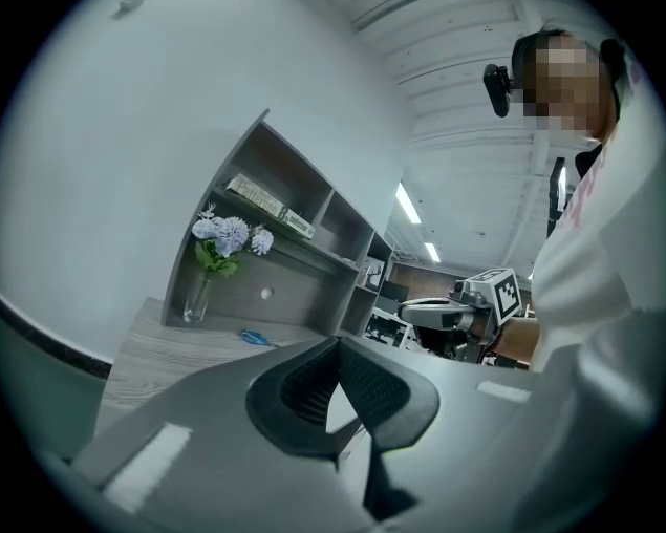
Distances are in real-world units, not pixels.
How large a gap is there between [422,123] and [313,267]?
2033mm

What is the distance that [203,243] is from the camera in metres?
0.272

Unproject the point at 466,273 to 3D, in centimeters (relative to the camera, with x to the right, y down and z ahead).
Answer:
(405.2, 24.2, 395.9)

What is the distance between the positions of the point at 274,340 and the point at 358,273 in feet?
1.447

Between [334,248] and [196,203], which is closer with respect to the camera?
[196,203]

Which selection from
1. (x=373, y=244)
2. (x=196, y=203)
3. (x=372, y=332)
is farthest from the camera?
(x=372, y=332)

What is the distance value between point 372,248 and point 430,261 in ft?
15.305

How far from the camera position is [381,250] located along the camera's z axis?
3.029 ft

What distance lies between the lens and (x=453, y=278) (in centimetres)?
413.5

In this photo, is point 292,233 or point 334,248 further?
point 334,248

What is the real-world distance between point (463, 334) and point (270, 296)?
59.5 cm

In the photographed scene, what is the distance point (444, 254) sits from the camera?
4.029m

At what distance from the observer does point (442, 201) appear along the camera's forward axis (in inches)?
92.08

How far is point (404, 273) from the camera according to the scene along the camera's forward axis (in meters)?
5.164

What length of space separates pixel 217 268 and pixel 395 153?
133.3 centimetres

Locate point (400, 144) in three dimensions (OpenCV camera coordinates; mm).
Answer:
(545, -996, 1026)

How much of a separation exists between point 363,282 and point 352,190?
0.486 meters

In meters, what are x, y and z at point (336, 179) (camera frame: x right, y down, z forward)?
(0.014, -0.416, 0.698)

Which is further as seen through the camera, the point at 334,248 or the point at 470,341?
the point at 334,248

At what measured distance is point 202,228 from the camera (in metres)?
0.256

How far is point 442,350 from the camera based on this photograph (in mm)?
214

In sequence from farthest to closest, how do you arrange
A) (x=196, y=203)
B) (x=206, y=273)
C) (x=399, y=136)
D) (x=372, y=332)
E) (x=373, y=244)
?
(x=372, y=332), (x=399, y=136), (x=373, y=244), (x=196, y=203), (x=206, y=273)

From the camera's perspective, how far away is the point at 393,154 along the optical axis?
0.984 m
